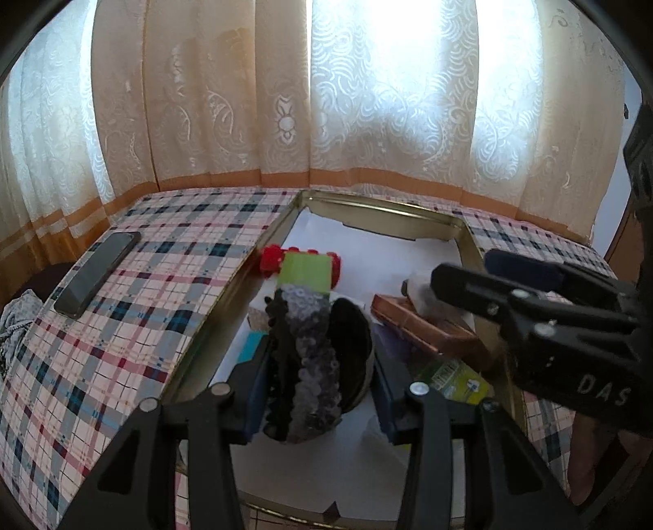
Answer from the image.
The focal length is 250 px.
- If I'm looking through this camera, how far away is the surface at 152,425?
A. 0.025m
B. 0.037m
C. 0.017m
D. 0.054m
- D.
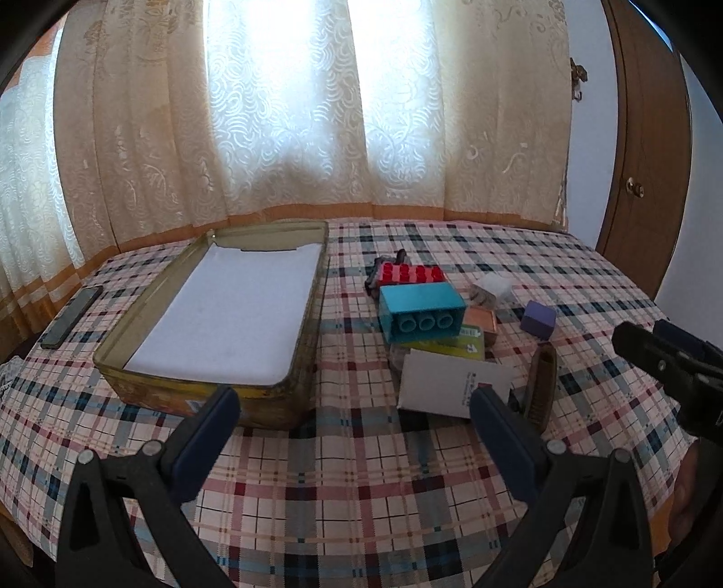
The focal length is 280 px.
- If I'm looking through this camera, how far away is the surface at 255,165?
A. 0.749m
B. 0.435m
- B.
